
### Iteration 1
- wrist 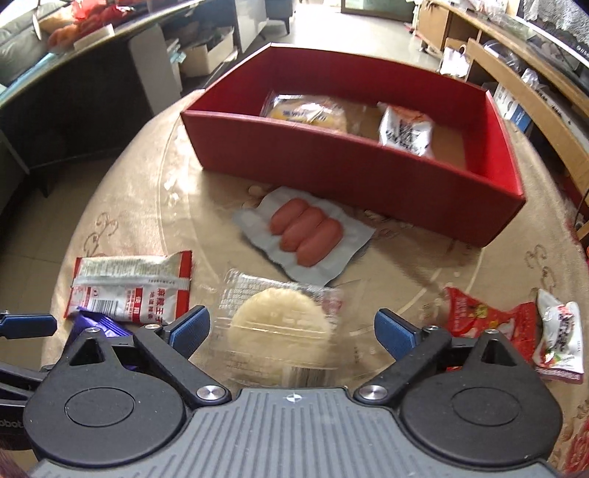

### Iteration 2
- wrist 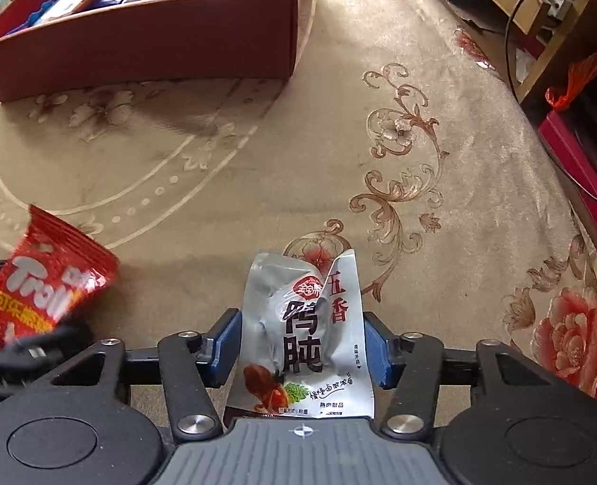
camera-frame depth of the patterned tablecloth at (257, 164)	19.8 centimetres
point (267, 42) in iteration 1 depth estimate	120.2 centimetres
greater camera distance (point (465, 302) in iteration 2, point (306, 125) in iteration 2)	Point (306, 125) in iteration 2
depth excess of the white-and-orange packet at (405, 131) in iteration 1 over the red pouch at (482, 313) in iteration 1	8.2 centimetres
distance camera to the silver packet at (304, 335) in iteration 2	13.1 centimetres
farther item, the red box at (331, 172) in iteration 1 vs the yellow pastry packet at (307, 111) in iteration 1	The yellow pastry packet
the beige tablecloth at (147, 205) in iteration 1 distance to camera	23.7 centimetres
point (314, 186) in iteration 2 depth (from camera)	19.3 centimetres
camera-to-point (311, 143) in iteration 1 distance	17.8 centimetres
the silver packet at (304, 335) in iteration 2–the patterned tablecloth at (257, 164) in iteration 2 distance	10.7 centimetres
